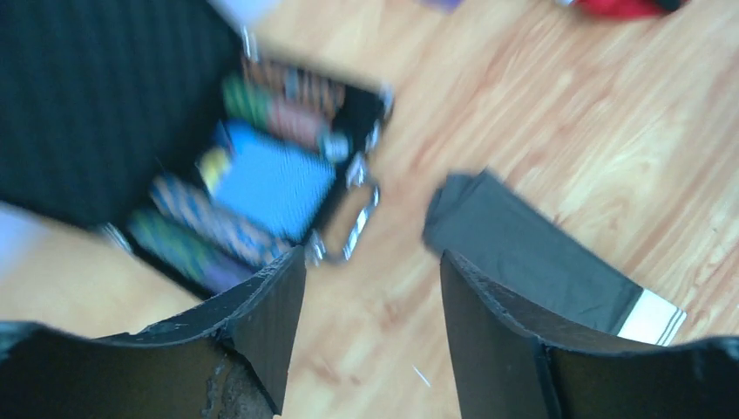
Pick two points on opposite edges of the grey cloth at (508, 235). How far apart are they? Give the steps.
Physical size ~ 20.9 cm
Opposite edges: (433, 198), (636, 299)
Size in pixels = sqrt((636 - 433)**2 + (299 - 198)**2) = 227 px
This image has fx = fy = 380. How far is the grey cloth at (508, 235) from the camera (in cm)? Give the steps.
Distance from the camera = focal length * physical size / size in pixels = 380 * 20.9 / 227 = 35.0 cm
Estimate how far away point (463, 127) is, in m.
0.43
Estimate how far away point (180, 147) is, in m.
0.47
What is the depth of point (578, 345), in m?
0.06
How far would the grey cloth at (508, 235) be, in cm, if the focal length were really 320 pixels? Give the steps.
Distance from the camera = focal length * physical size / size in pixels = 320 * 20.9 / 227 = 29.5 cm
